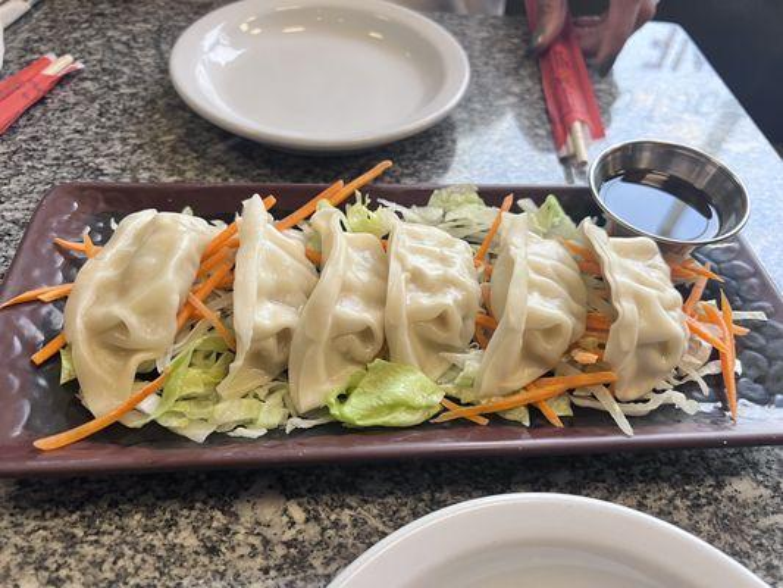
Depth check: is the stainless steel sauce cup seen at 680,169 in front of the shredded lettuce seen at 385,397 from the camera's point of view? Yes or no?
no
Find out if the spot at pixel 63,16 is farther than 30 cm from the camera
Yes or no?
yes
Work out how far the pan-fried dumpling wrapper seen at 131,303 is from the camera's viewpoint. Answer in cm. Just the number.
36.8
